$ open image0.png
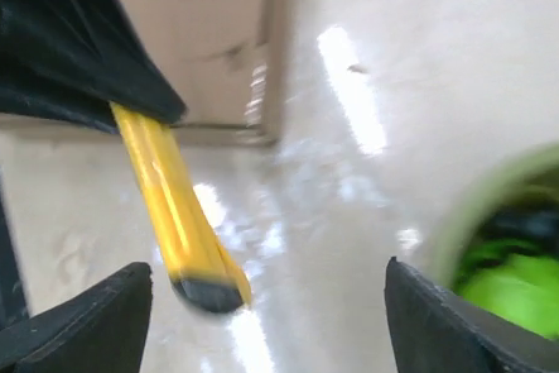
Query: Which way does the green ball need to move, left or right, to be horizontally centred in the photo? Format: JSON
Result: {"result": "left"}
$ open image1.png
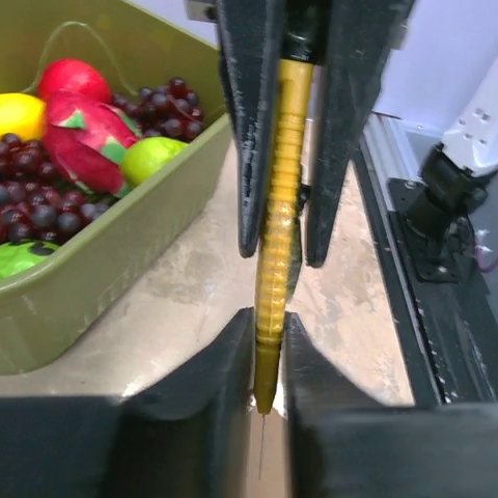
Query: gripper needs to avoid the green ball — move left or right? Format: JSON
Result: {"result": "right"}
